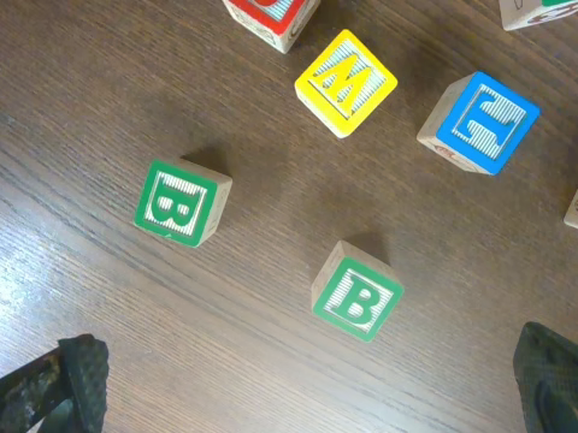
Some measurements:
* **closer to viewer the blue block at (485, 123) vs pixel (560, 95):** the blue block at (485, 123)
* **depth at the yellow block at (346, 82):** 153 mm
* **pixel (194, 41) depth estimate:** 185 mm
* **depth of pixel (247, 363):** 209 mm
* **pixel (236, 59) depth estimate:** 185 mm
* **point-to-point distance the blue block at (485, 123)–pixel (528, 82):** 49 mm
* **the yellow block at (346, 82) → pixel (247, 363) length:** 150 mm
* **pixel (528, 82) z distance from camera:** 176 mm
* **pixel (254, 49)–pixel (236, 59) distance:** 10 mm
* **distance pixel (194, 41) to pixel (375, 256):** 135 mm
